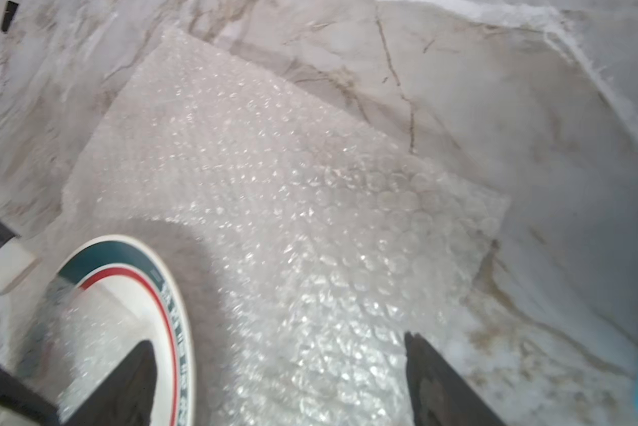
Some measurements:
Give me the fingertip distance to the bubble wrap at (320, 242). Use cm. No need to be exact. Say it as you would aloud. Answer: Ten centimetres
